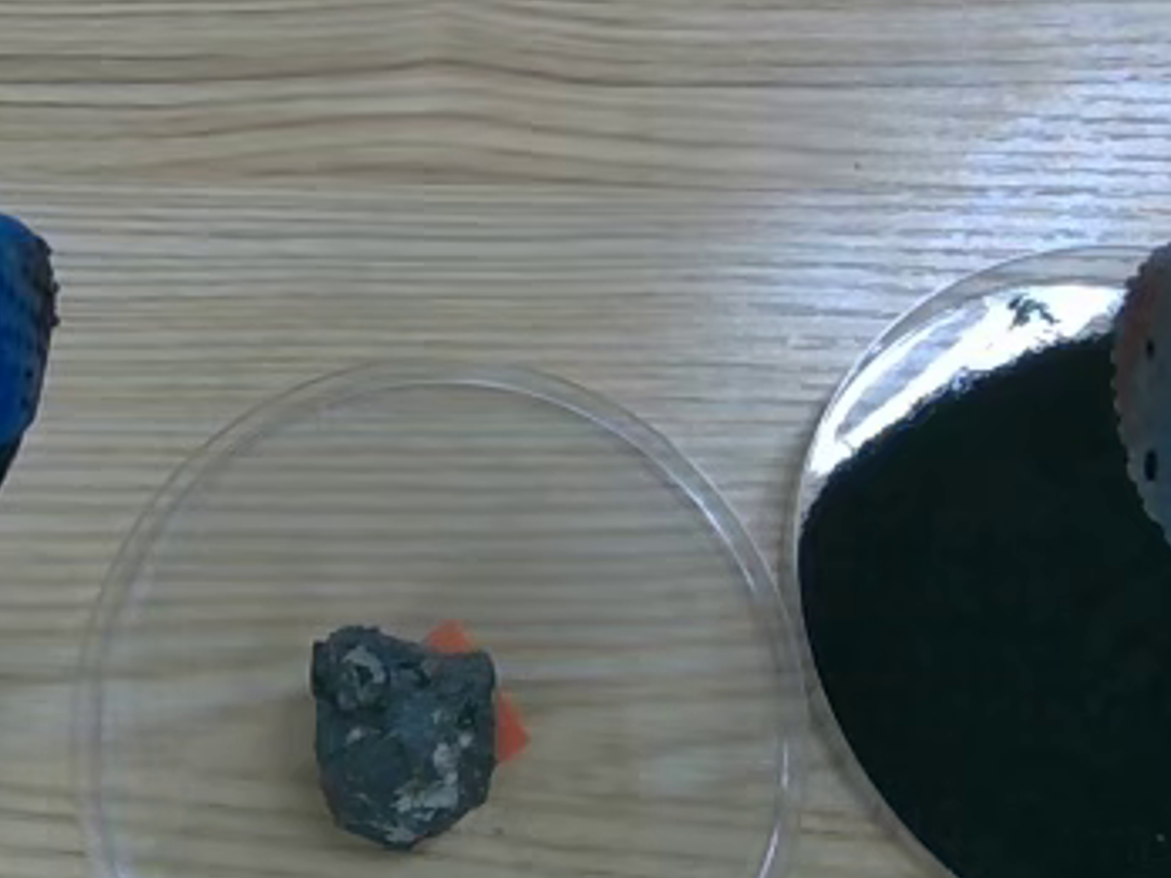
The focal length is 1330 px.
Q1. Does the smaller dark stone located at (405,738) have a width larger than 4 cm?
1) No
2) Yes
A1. 1

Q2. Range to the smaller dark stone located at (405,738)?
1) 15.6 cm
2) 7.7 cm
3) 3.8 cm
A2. 1

